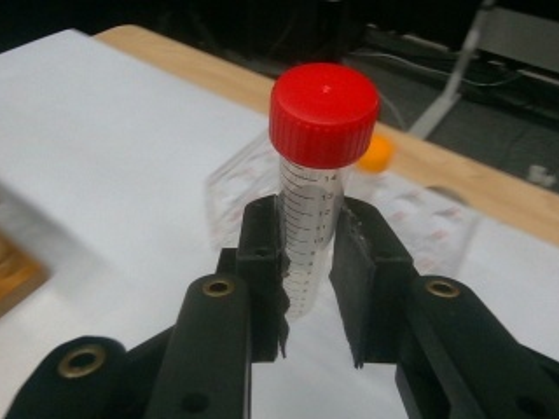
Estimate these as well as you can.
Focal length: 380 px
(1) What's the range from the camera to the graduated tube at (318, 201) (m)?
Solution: 0.076 metres from the camera.
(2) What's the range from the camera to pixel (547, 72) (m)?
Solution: 1.758 metres from the camera.
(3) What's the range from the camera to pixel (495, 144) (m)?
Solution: 1.468 metres from the camera.
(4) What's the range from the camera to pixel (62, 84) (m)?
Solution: 0.440 metres from the camera.
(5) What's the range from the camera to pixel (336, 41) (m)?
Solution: 1.609 metres from the camera.
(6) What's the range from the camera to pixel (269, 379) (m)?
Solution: 0.231 metres from the camera.
